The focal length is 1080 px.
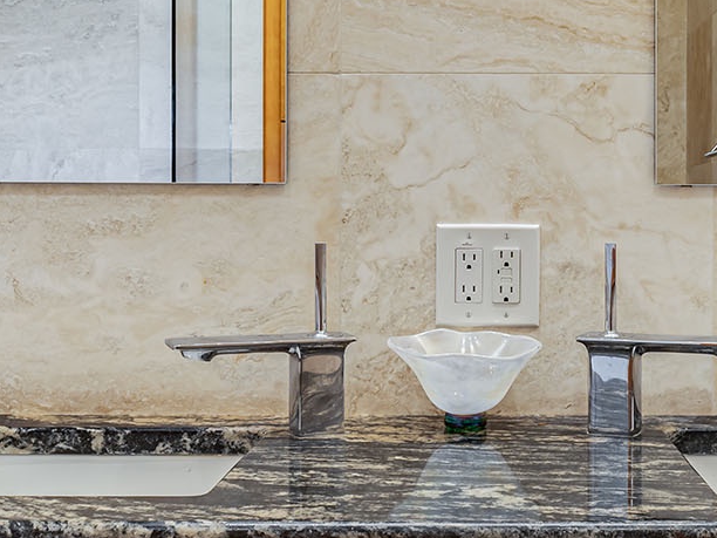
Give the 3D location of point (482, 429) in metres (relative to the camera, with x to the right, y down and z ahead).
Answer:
(0.15, 0.19, 1.29)

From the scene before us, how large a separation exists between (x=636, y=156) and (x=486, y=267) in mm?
244

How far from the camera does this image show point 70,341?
1460 millimetres

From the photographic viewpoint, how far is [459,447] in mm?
1225

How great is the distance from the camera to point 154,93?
143 centimetres

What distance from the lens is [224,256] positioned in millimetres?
1438

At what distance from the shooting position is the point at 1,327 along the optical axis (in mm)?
1466

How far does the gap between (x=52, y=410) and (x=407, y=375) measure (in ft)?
1.53

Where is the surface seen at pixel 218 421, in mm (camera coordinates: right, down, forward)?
(-175, 193, 1412)

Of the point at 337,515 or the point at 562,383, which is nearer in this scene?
the point at 337,515

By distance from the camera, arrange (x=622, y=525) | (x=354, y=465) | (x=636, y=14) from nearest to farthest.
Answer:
(x=622, y=525) → (x=354, y=465) → (x=636, y=14)

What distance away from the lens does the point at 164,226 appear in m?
1.44

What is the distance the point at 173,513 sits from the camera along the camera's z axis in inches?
38.0

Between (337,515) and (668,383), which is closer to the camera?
(337,515)

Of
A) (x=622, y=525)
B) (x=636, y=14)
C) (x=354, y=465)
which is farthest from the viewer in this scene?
(x=636, y=14)

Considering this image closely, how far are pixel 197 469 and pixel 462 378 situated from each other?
0.34 m

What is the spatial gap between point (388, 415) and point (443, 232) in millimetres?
248

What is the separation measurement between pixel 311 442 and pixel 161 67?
1.72 ft

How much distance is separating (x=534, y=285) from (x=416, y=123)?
0.26 meters

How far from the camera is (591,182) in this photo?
1.39 metres

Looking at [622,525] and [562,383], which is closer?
[622,525]

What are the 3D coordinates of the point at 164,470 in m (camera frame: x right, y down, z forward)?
(-0.23, 0.24, 1.34)

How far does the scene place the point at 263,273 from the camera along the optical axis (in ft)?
4.70
